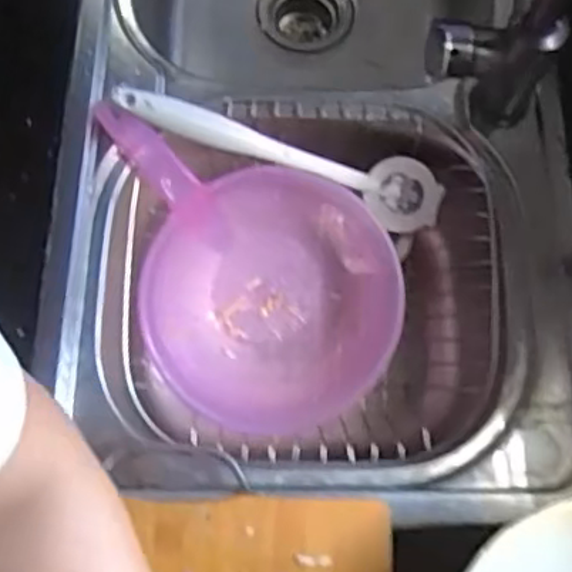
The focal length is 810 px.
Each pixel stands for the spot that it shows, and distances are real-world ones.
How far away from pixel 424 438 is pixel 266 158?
25.8cm

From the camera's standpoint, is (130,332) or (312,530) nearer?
(312,530)

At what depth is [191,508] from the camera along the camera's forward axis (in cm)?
56.4

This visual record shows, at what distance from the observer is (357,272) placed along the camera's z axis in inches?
28.83

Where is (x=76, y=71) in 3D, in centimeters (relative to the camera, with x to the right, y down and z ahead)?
(-17.3, -17.6, 65.2)

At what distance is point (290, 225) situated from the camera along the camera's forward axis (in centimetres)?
72.6

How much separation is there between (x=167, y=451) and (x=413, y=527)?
0.603 feet

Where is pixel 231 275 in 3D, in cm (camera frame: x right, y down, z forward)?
(-4.9, -1.1, 73.9)

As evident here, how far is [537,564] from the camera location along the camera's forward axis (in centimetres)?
49.7

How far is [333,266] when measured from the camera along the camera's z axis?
0.735 m

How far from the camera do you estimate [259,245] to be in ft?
2.413

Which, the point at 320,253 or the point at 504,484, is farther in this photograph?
the point at 320,253

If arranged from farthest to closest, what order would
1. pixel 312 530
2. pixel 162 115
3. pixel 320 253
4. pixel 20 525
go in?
pixel 320 253, pixel 162 115, pixel 312 530, pixel 20 525

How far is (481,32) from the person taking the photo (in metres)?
0.601

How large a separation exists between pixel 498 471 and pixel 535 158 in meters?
0.256

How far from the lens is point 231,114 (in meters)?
0.672

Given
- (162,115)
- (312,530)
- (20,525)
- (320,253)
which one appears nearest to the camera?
(20,525)

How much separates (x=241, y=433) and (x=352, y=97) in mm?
292

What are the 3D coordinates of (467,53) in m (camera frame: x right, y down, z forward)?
(0.138, -0.176, 0.596)

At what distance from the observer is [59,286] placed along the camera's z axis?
24.98 inches

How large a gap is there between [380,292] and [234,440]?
0.589ft

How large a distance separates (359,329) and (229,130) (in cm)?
21.4

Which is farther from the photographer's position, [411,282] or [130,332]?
[411,282]
